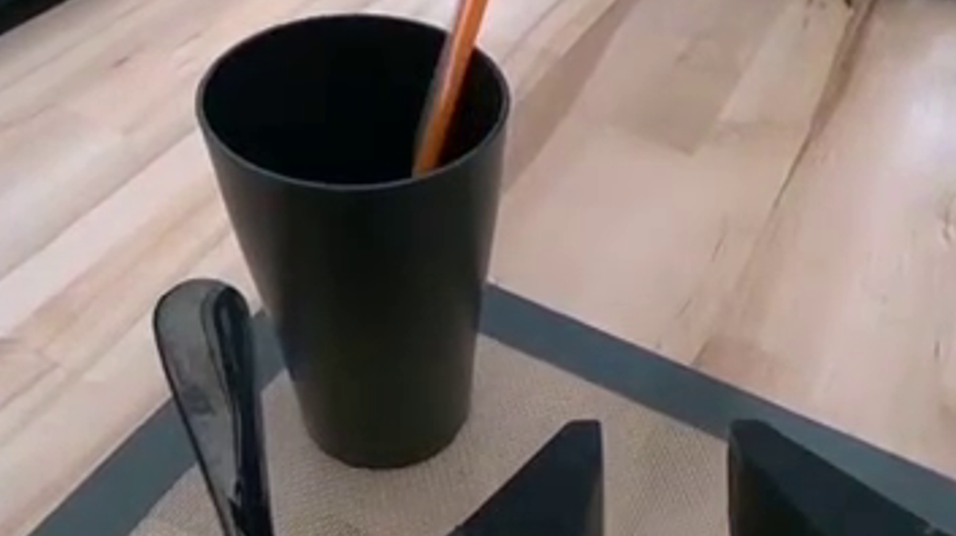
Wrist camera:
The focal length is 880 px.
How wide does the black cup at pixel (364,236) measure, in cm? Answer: approx. 6.8 cm
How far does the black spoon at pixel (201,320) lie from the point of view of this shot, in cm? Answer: approx. 19.1 cm
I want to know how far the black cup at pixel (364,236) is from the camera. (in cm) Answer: approx. 21.1 cm
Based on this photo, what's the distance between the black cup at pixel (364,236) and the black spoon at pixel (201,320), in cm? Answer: approx. 4.2 cm
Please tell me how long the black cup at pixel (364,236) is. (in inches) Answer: approx. 5.4 in
